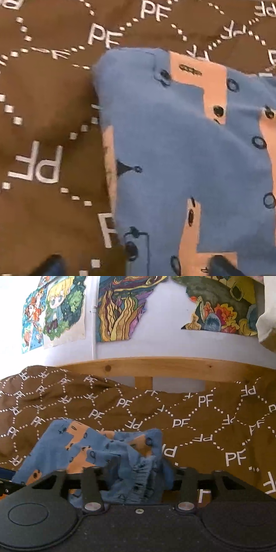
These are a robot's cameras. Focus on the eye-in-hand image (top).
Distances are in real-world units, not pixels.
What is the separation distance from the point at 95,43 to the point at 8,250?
0.21 m

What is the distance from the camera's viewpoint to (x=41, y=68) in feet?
0.80

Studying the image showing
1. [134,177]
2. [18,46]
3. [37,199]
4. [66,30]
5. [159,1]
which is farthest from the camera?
[159,1]

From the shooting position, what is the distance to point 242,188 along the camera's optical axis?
0.622 ft

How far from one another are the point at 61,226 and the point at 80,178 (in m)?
0.04

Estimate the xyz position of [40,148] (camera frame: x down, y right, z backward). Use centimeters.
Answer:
(0.6, -6.2, -22.2)

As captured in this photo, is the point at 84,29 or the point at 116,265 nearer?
the point at 116,265

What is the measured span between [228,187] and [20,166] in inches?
4.95

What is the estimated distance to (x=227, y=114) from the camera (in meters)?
0.22

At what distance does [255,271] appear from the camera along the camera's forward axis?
177mm

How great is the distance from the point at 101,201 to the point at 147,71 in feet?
0.28

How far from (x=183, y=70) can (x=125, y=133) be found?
0.07 m

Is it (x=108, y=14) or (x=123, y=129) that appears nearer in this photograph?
(x=123, y=129)

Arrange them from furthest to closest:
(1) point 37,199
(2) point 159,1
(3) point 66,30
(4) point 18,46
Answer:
(2) point 159,1 > (3) point 66,30 > (4) point 18,46 > (1) point 37,199

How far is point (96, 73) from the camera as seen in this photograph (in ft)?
0.72

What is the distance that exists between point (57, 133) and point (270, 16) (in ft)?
1.03

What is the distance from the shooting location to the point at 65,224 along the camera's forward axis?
0.652ft

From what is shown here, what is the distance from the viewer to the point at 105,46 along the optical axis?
326 mm

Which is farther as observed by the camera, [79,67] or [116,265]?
[79,67]

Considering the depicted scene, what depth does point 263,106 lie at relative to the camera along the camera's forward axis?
22.6cm

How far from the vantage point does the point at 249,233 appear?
18.0 centimetres

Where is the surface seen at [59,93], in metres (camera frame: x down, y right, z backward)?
(-0.030, -0.052, -0.238)

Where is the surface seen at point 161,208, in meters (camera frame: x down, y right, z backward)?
(0.034, 0.011, -0.169)
